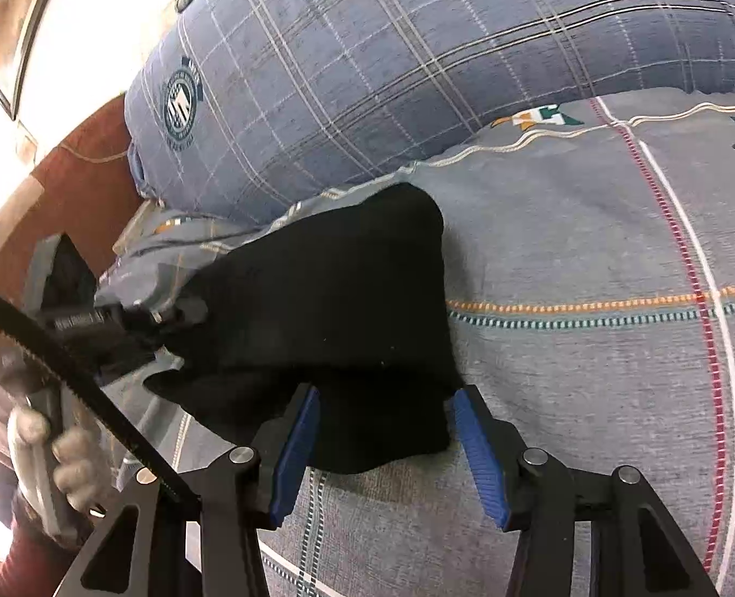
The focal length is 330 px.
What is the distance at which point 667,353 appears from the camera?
10.4cm

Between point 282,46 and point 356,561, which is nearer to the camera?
point 356,561

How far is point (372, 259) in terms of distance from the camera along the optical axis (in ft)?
0.59

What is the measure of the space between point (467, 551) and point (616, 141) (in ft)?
1.00

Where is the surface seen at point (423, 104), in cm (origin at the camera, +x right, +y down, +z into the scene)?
(6.5, -23.4, 34.7)

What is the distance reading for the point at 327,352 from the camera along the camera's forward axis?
0.512ft

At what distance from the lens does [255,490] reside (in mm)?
68

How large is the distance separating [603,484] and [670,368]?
8.6cm

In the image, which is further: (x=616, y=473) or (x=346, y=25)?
(x=346, y=25)

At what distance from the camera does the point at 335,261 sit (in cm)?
18.0

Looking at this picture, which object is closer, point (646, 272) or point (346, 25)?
point (646, 272)

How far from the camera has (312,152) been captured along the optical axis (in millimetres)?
437

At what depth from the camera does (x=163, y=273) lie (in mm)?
481

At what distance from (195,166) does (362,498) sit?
0.59 metres

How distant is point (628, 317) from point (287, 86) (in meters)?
0.46

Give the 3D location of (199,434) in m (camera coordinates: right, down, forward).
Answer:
(-0.176, 0.139, 0.293)

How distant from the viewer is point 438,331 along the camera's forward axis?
0.578 feet

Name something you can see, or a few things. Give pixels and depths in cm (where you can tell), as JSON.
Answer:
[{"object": "brown headboard", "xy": [84, 170]}, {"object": "grey bedsheet", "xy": [608, 364], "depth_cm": 12.1}, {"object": "big blue plaid pillow", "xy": [419, 40], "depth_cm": 29.6}]
